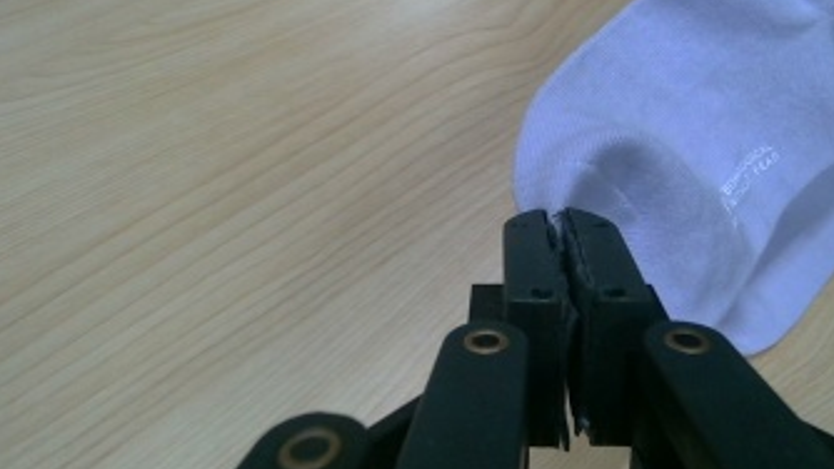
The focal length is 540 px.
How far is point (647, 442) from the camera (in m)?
0.073
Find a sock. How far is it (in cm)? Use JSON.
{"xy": [732, 86], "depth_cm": 15.8}
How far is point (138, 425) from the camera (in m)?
0.179
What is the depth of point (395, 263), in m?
0.209
